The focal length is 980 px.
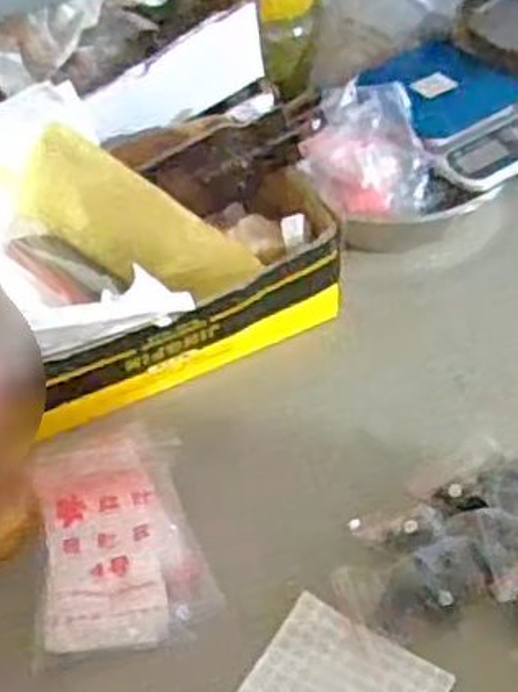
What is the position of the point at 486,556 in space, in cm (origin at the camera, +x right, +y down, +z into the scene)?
(16.7, 15.5, 70.6)

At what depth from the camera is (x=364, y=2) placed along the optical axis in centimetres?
117.2

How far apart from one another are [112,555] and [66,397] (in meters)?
0.139

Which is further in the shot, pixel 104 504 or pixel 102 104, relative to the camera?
pixel 102 104

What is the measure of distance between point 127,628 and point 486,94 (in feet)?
2.166

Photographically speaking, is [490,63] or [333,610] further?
[490,63]

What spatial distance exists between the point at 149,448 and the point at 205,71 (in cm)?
42.2

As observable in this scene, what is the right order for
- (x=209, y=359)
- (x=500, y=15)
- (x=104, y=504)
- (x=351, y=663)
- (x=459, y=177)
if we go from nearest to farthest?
(x=351, y=663) < (x=104, y=504) < (x=209, y=359) < (x=459, y=177) < (x=500, y=15)

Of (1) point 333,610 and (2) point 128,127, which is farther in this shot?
(2) point 128,127

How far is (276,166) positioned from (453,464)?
1.067ft

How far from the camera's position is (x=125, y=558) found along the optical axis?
2.403ft

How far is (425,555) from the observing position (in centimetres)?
72.2

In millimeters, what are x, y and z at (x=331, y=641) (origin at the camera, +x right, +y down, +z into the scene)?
(52, 212, 685)

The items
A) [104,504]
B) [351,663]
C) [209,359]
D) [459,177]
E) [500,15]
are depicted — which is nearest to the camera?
[351,663]

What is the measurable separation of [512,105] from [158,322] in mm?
466

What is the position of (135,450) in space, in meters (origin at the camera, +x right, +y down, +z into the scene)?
(-0.101, 0.086, 0.806)

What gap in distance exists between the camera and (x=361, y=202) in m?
0.961

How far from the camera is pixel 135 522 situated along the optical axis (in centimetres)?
74.6

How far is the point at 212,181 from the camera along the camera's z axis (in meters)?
1.027

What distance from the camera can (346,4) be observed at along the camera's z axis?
1190 millimetres

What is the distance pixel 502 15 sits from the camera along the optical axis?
1.103 metres

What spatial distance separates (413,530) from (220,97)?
0.530m

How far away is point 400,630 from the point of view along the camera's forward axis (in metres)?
0.688
